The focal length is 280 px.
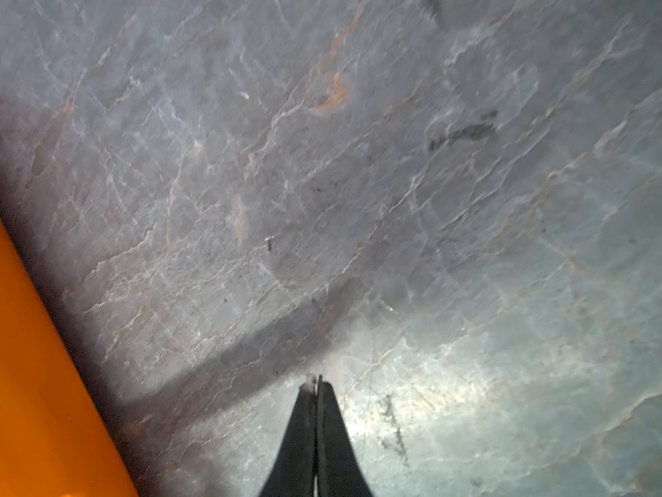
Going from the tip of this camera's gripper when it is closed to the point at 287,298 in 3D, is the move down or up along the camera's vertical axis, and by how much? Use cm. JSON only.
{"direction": "up", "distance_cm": 2.2}

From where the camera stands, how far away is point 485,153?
0.120 metres

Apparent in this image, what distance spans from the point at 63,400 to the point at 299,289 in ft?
0.517

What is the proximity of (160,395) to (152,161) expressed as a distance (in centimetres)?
14.2

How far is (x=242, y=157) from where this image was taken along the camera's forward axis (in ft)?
0.480

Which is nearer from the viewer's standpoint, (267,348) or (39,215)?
(267,348)

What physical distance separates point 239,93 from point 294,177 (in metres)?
0.052

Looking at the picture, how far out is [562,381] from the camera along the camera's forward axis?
124mm

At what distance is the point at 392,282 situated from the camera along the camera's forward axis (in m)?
0.136

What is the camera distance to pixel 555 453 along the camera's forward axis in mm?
128

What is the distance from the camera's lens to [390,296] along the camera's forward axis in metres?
0.137

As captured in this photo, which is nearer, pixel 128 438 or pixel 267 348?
pixel 267 348

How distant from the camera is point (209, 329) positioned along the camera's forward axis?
16.5cm

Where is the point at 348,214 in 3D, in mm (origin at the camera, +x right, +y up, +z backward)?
(8, 16, -137)

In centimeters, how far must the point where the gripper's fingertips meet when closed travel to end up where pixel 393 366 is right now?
5.8

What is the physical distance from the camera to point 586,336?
0.395 ft

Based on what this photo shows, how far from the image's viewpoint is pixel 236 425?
0.551 feet

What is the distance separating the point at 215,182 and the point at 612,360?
195mm

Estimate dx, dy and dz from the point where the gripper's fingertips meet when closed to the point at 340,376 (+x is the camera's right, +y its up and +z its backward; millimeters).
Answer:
(11, -15, -52)

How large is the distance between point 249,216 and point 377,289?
0.076 meters

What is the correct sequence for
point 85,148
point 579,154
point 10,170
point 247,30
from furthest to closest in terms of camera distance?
point 10,170 > point 85,148 > point 247,30 > point 579,154

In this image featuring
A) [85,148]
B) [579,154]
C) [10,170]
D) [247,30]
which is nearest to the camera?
[579,154]

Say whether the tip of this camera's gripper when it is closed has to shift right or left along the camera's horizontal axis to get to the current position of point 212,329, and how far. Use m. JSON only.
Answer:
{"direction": "left", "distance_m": 0.064}

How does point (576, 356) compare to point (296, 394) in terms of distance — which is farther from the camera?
point (296, 394)

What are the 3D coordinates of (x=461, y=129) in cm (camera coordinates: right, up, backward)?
(5.5, 4.8, -12.1)

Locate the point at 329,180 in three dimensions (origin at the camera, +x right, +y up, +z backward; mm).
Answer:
(-1, 32, -137)
